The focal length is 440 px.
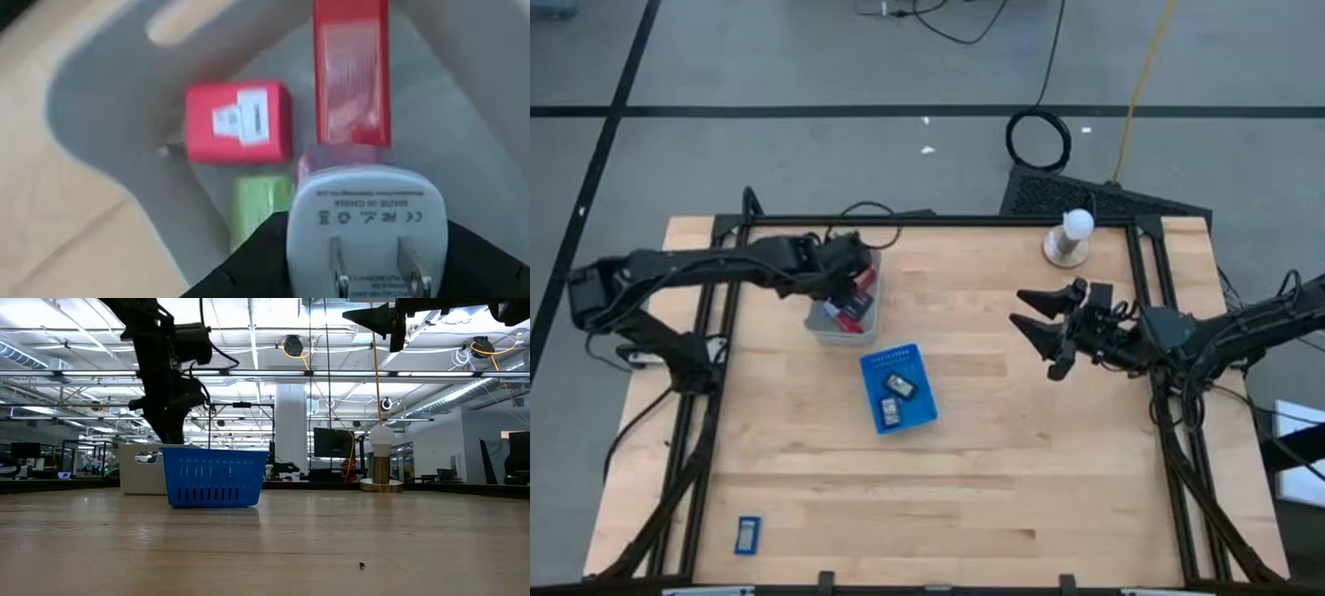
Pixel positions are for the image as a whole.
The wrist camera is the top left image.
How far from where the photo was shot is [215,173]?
20.6 cm

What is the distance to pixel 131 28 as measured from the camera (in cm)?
15.2

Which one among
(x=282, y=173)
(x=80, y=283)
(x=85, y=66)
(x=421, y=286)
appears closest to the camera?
(x=421, y=286)

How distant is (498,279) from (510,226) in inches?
5.11

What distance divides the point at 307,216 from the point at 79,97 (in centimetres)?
10.0

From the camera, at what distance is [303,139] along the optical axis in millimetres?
195

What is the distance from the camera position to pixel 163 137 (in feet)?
0.598

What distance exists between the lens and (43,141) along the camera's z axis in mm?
235

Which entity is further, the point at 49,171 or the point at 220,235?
the point at 49,171

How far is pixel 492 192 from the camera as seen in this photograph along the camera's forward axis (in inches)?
6.99

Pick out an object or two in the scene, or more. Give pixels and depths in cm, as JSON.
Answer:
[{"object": "white plug block", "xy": [366, 220], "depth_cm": 7.8}, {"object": "grey tray", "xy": [120, 79], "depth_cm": 15.8}]

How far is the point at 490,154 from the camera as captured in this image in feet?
0.587

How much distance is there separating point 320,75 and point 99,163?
8.1 centimetres

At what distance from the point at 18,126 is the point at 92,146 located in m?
0.114

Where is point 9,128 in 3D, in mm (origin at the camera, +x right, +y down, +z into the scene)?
(-131, -10, 240)

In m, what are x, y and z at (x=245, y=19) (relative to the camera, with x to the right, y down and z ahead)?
(-0.007, -0.049, 0.169)

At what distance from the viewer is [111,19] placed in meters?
0.147

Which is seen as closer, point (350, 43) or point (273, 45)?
point (350, 43)
